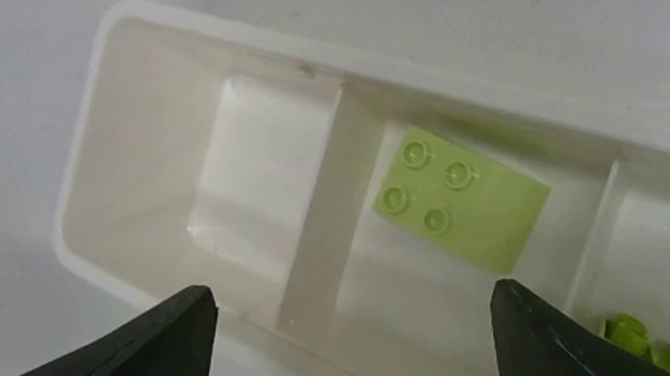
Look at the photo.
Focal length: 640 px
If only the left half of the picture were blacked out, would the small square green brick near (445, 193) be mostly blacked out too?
no
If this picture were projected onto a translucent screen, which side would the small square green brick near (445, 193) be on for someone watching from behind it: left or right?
left
